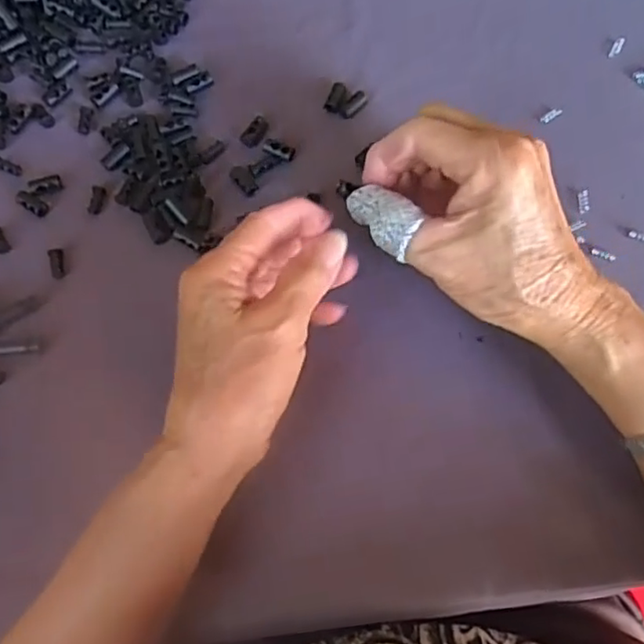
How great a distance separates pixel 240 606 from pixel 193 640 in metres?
0.026

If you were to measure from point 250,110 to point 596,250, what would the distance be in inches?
8.80

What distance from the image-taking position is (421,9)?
16.33 inches

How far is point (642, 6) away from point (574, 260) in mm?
245

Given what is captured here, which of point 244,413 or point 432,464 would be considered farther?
point 432,464

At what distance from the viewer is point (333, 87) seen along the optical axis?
0.387 metres

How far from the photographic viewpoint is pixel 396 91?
0.389m

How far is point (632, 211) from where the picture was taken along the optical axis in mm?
364

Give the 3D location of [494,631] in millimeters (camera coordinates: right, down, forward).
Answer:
(94, 169, 335)

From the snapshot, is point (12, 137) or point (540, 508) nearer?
point (540, 508)

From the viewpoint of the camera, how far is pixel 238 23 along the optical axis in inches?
16.00

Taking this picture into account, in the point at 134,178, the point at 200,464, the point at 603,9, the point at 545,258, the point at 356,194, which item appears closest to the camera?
the point at 200,464

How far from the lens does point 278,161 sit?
0.371m

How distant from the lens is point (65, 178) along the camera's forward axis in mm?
371

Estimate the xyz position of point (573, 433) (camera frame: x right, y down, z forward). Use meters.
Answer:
(0.129, 0.057, 0.315)

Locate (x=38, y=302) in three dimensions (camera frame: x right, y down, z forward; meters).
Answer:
(-0.159, -0.011, 0.345)

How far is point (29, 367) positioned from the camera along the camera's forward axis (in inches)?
13.11

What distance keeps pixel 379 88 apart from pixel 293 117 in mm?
59

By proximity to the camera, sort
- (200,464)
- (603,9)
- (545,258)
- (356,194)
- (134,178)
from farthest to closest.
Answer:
(603,9)
(134,178)
(356,194)
(545,258)
(200,464)

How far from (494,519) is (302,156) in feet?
0.757

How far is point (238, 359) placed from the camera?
0.248 meters

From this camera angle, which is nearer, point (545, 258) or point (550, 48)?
point (545, 258)

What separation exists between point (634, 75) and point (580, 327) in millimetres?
217
